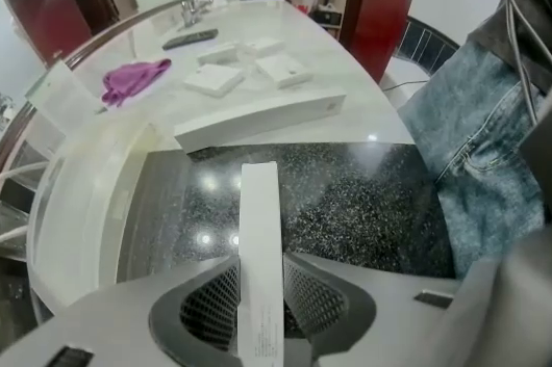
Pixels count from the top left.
Would the long white box at pixel (258, 122) make it through a 5 centimeters-wide passage? (Y/N)
Y

Of the long white box at pixel (258, 122) and the long white packet at pixel (260, 256), which lies nearer to the camera?
the long white packet

